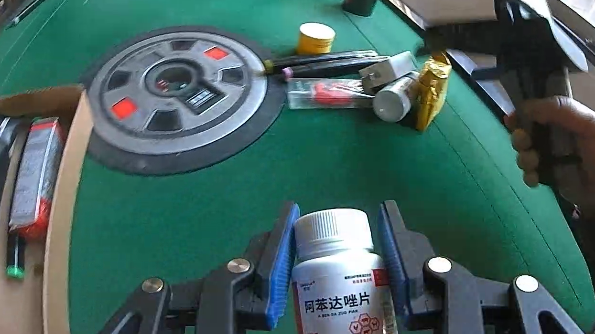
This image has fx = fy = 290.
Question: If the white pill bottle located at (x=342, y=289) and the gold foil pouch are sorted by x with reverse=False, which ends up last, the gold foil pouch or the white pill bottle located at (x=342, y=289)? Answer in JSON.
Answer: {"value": "the gold foil pouch"}

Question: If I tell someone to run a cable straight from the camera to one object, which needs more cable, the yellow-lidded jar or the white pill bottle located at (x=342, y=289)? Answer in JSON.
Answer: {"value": "the yellow-lidded jar"}

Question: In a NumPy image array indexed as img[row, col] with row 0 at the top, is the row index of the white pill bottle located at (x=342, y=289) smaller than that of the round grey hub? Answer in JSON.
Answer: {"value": "no"}

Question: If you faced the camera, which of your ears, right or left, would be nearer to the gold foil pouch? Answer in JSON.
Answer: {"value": "left"}

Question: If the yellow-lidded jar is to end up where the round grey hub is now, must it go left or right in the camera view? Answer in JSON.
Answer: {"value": "left"}

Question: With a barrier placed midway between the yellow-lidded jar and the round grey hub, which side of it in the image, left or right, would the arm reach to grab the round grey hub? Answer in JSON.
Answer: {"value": "left"}

